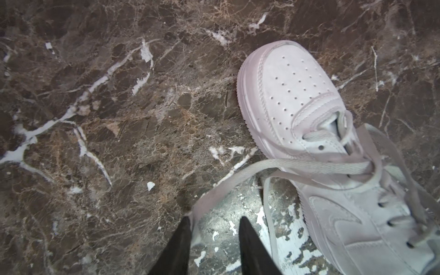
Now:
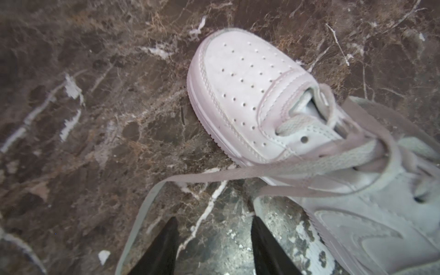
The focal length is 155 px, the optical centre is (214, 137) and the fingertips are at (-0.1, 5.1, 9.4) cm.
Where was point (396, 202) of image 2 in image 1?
[366, 203]
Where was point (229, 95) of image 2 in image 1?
[275, 99]
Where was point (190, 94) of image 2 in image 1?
[240, 85]
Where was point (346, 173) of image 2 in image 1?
[341, 177]
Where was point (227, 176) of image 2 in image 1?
[249, 155]
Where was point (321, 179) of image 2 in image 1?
[322, 176]
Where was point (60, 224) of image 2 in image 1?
[124, 155]
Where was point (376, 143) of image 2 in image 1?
[369, 164]
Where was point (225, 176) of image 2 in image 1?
[247, 155]
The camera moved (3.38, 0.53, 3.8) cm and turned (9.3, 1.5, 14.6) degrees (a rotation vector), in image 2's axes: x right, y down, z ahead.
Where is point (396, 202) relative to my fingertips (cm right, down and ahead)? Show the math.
Match in image 1: (366, 203)
Lens distortion: small, but non-square pixels can throw off triangulation
Depth by eye ~ 7.4 cm
Right of the camera ~ 8.8 cm
Down from the camera ~ 2.9 cm
Offset = (right, down, depth) - fingertips = (8.8, 2.9, 7.4) - (-0.1, 5.1, 9.4) = (8.9, -2.2, -2.0) cm
Would the fingertips close on that exact spot? no
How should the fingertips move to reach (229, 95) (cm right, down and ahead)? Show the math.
Match in image 1: (275, 99)
Lens distortion: small
Without the rotation = (275, 99) rotated by (-9.3, -1.5, -14.6) degrees = (261, 112)
Parallax in x = 261 - 229 = 32 px
Pixels from centre = 261 - 214 = 47 px
Depth = (focal length * move right - pixels from centre * move ahead) / parallax = (155 * 3.38 - 47 * 3.8) / 32 = (523.9 - 178.6) / 32 = 345.3 / 32 = 10.8 cm
Right of the camera ~ 1.1 cm
Down from the camera ~ -2.7 cm
Offset = (right, down, depth) - fingertips = (1.1, -2.7, 10.8) - (-0.1, 5.1, 9.4) = (1.2, -7.8, 1.4) cm
Would the fingertips close on that exact spot? no
